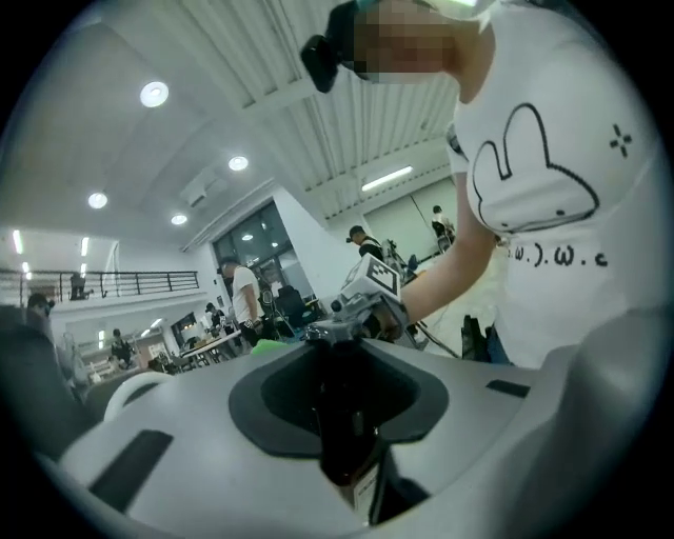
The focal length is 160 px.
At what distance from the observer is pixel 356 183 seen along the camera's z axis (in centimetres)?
343.9

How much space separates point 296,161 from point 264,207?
3.879m

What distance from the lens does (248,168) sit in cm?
402.9

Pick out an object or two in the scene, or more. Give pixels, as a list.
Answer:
- soap dispenser (350, 447)

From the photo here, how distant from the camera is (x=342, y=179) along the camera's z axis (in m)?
2.933

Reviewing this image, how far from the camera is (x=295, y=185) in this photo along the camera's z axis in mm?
2236

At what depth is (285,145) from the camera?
1.671 meters

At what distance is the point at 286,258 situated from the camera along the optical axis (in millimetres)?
5247

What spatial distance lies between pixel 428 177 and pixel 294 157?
15.301 feet

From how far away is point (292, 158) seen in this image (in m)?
1.938

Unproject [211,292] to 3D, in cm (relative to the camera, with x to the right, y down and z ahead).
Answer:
(-478.2, 110.0, 518.6)

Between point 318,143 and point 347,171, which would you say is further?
point 347,171

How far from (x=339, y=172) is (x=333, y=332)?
321.6 centimetres

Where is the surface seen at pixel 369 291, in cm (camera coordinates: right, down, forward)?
(4.5, 3.6, 20.2)

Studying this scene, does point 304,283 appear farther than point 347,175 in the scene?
Yes

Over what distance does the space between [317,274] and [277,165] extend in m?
3.496

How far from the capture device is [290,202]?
16.160 feet
